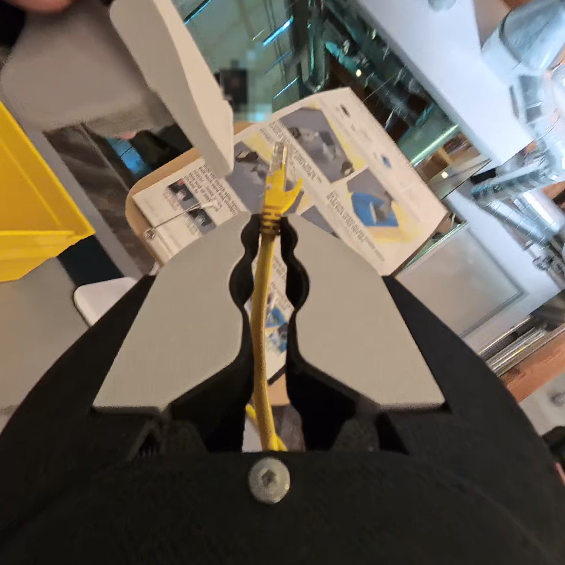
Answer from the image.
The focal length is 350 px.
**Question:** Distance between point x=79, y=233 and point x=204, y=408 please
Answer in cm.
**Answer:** 38.9 cm

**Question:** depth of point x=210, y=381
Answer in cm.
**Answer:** 7.1 cm

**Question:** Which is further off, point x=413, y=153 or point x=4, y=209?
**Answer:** Point x=413, y=153

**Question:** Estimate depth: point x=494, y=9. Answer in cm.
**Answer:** 236.6 cm

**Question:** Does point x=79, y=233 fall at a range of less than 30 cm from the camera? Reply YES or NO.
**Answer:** NO

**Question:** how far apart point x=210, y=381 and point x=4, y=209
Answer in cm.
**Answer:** 45.1 cm

